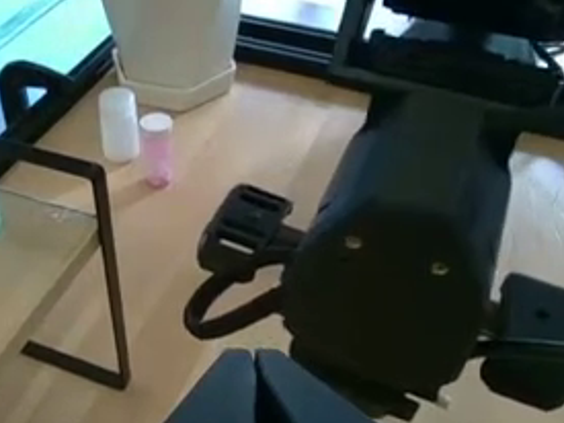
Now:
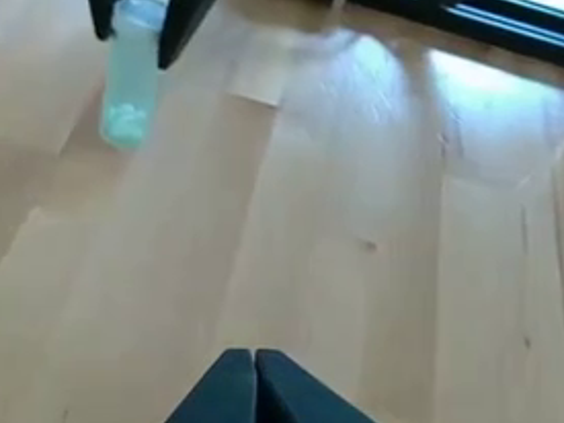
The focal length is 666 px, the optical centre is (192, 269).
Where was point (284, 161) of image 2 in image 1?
hidden
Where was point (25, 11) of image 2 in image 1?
[207, 150]
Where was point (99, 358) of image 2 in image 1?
out of view
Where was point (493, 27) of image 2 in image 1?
out of view
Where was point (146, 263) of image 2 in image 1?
hidden
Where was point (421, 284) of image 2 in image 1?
out of view
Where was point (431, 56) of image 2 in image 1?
out of view
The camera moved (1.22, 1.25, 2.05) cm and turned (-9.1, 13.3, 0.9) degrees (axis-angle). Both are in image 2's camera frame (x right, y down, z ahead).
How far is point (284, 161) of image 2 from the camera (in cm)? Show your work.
Match in image 1: hidden, so can't triangulate
Estimated depth ≈ 51.5 cm
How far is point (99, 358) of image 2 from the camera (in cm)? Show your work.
Match in image 1: out of view, so can't triangulate
Estimated depth ≈ 39.1 cm
